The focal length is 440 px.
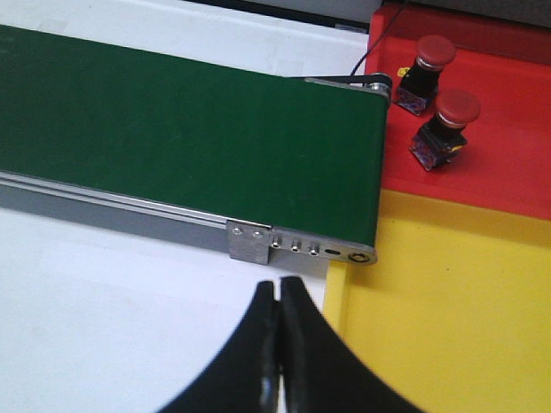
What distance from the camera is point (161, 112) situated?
0.364 metres

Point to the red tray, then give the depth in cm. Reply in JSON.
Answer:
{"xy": [518, 125], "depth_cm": 46.9}

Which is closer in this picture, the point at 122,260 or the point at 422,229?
the point at 122,260

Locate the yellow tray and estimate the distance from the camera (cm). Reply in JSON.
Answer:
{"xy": [447, 321], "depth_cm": 36.1}

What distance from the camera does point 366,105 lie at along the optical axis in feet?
1.252

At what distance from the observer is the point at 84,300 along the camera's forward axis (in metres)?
0.357

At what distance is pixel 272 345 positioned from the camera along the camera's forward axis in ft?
0.276

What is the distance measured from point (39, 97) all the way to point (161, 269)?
0.175 meters

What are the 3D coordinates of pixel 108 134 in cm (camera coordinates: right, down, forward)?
(-13.4, -5.8, 35.1)

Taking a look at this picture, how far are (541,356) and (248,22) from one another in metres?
0.454

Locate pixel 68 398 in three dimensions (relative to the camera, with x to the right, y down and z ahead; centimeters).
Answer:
(-14.9, 13.8, 32.2)

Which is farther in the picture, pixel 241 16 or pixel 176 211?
pixel 241 16

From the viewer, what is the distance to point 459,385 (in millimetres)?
337

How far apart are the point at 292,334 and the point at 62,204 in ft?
1.207

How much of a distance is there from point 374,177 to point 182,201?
15.1cm

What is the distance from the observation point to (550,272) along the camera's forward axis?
0.387 metres

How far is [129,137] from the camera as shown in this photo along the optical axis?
13.78 inches

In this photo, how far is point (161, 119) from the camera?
1.186ft

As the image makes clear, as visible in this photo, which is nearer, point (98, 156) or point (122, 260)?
point (98, 156)
